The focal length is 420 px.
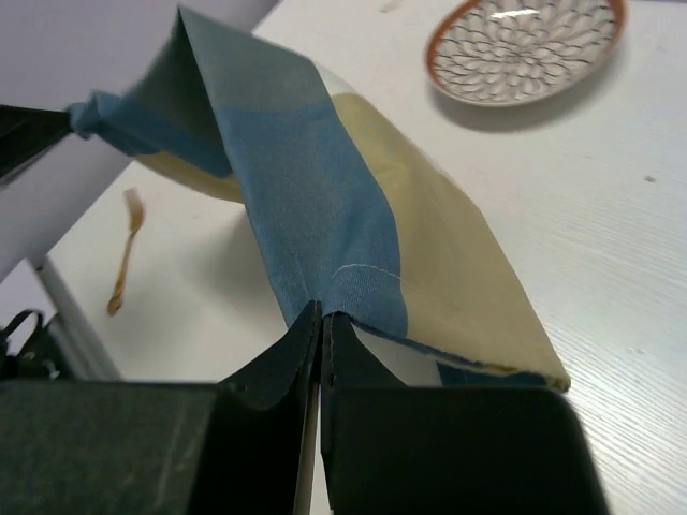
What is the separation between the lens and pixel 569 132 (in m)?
0.420

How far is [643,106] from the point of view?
40.1cm

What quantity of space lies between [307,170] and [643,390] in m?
0.285

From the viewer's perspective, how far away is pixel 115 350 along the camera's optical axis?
536mm

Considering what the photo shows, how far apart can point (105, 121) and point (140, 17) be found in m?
0.515

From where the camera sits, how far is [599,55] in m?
0.420

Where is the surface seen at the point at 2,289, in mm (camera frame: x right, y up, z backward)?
(-582, -43, -708)

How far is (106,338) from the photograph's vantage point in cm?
55.3

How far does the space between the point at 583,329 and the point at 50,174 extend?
811 mm

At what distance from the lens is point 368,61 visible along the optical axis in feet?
1.980

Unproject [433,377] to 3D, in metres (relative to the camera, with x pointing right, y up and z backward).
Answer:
(0.076, -0.097, -0.359)

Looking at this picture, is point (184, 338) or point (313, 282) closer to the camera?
point (313, 282)

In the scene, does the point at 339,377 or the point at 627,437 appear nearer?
the point at 339,377

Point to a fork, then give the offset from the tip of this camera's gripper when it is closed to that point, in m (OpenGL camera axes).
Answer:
[135,219], offset (-0.318, 0.086, -0.503)

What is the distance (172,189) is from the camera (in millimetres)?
652

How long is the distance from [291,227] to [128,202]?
607 millimetres

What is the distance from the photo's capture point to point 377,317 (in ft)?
0.485

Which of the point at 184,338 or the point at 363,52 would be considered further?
the point at 363,52
